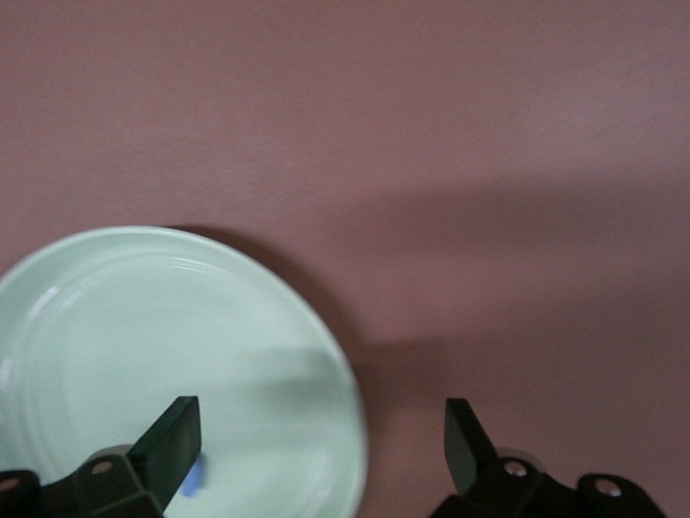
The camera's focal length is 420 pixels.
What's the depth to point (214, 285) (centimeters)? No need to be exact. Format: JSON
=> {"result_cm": 20}
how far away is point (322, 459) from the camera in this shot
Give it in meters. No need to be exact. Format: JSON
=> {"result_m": 0.21}
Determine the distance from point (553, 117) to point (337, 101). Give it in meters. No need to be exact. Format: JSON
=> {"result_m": 0.10}
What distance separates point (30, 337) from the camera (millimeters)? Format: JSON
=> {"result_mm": 210}
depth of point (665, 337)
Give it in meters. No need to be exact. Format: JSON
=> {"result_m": 0.20}
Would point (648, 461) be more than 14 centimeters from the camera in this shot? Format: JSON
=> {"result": true}
